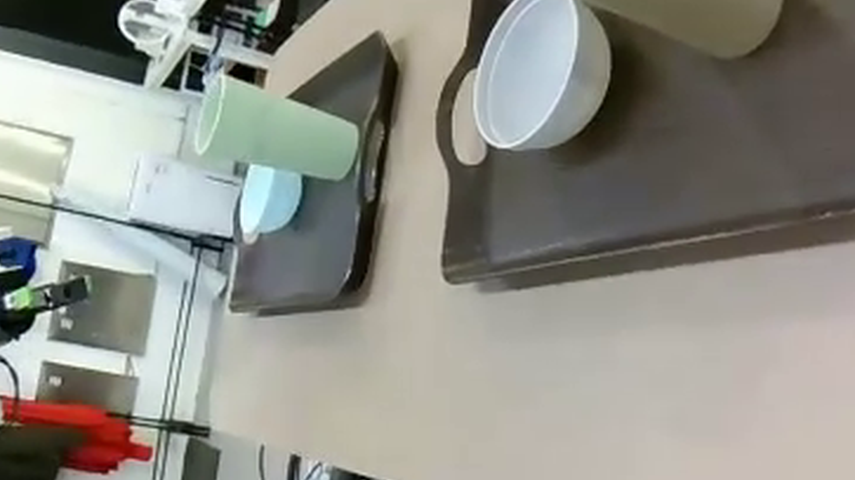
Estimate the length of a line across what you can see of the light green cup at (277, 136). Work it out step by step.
True span ≈ 6.9 cm
Edge pixels: (272, 165), (284, 98)
Apparent span = √((284 − 272)² + (165 − 98)²) = 68 px
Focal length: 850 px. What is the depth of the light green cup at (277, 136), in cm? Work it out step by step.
Depth = focal length × true span / apparent span = 850 × 6.9 / 68 = 86.2 cm
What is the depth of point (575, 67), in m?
0.482
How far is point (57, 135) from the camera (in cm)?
405.2
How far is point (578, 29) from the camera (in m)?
0.483
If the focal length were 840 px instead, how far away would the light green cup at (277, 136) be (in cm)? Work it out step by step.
Depth = focal length × true span / apparent span = 840 × 6.9 / 68 = 85.2 cm
